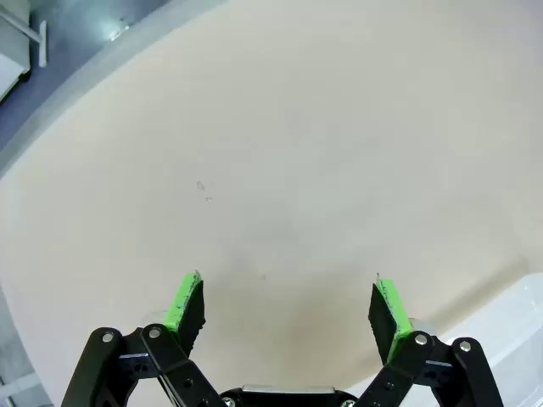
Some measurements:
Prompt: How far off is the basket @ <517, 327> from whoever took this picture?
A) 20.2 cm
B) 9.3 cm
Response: A

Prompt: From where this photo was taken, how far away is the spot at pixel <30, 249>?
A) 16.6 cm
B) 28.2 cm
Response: B

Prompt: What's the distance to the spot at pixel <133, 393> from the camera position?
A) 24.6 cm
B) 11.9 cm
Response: A

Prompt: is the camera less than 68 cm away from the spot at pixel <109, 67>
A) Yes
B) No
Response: A

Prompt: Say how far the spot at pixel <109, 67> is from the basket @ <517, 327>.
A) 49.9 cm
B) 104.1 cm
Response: A

